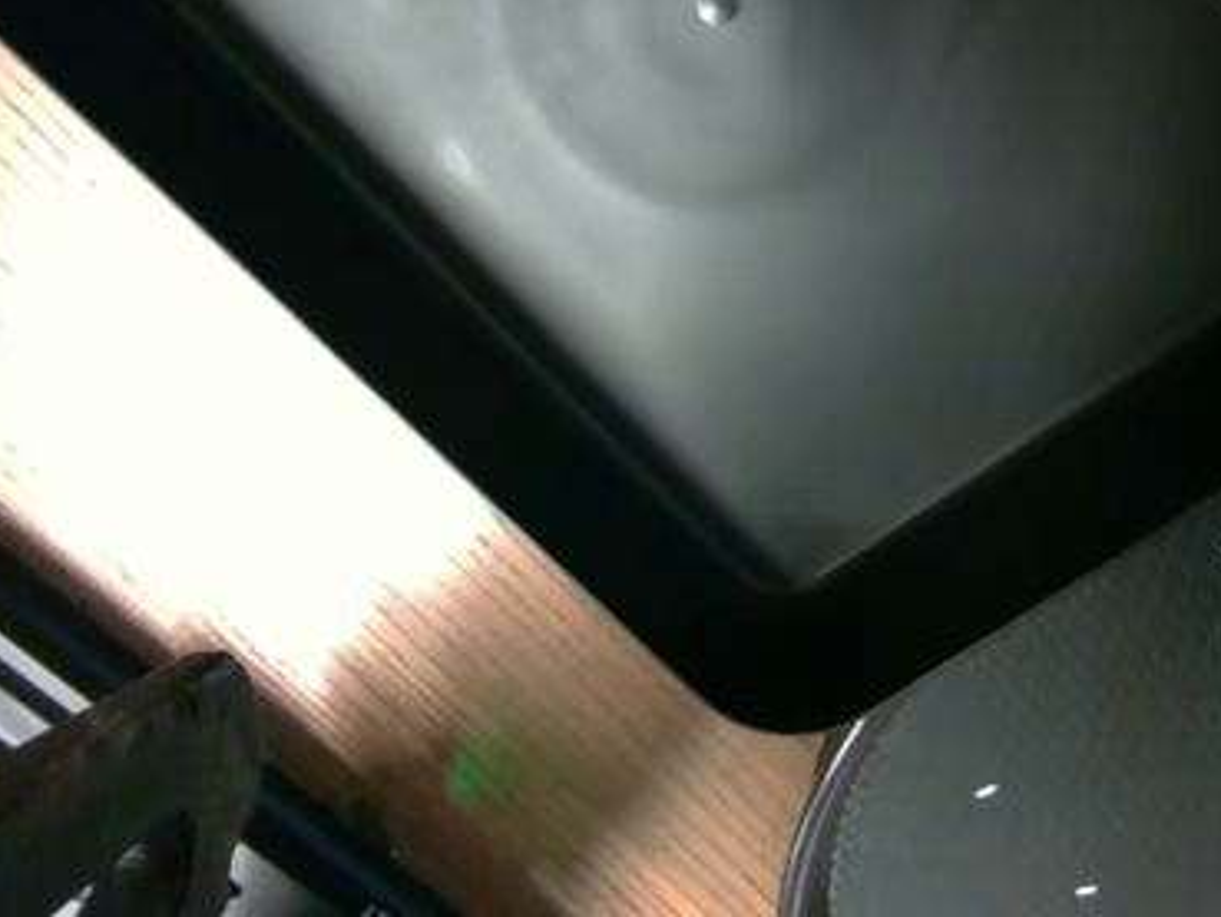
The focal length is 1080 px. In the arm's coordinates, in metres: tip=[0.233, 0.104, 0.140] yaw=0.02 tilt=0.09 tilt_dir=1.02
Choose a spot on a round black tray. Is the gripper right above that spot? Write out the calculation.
Round black tray: at (1090, 753)
Where the gripper would land: (727, 219)
Gap right in the picture ≈ 0.100 m
Gap up in the picture ≈ -0.151 m
Picture right, in the arm's axes = (cos(yaw), sin(yaw)) = (cos(0.02), sin(0.02)) = (1.000, 0.020)
Picture up, in the arm's axes = (-sin(yaw), cos(yaw)) = (-0.020, 1.000)
Move = gap right × picture right + gap up × picture up = 0.100 × (1.000, 0.020) + (-0.151) × (-0.020, 1.000) = (0.103, -0.149) m
Goal = tip + move = (0.233, 0.104) + (0.103, -0.149) = (0.336, -0.045) m
Length of the move = √(0.103² + (-0.149)²) = 0.181 m
Lined up (within 0.02 m)? 0.181 ≥ 0.02, so no
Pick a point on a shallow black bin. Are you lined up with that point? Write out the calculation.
Shallow black bin: at (689, 120)
Where the gripper would land: (727, 219)
Gap right in the picture ≈ -0.008 m
Gap up in the picture ≈ 0.022 m
Picture right, in the arm's axes = (cos(yaw), sin(yaw)) = (cos(0.02), sin(0.02)) = (1.000, 0.020)
Picture up, in the arm's axes = (-sin(yaw), cos(yaw)) = (-0.020, 1.000)
Move = gap right × picture right + gap up × picture up = -0.008 × (1.000, 0.020) + 0.022 × (-0.020, 1.000) = (-0.008, 0.022) m
Goal = tip + move = (0.233, 0.104) + (-0.008, 0.022) = (0.225, 0.126) m
Length of the move = √((-0.008)² + 0.022²) = 0.023 m
Lined up (within 0.02 m)? 0.023 ≥ 0.02, so no
